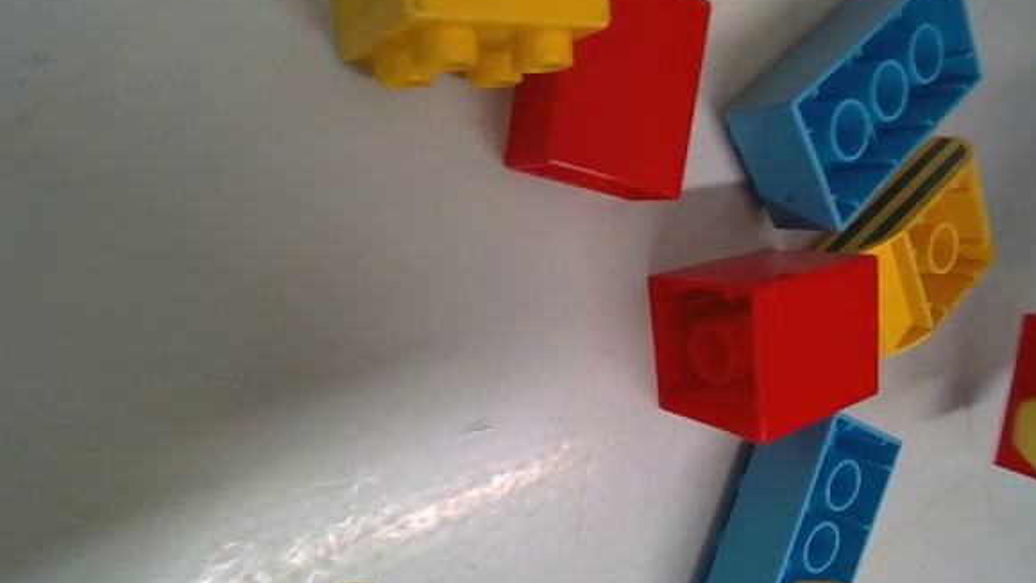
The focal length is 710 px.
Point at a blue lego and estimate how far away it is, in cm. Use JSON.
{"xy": [836, 117], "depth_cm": 14.7}
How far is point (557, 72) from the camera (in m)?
0.119
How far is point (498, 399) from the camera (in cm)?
14.0
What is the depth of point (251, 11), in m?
0.105
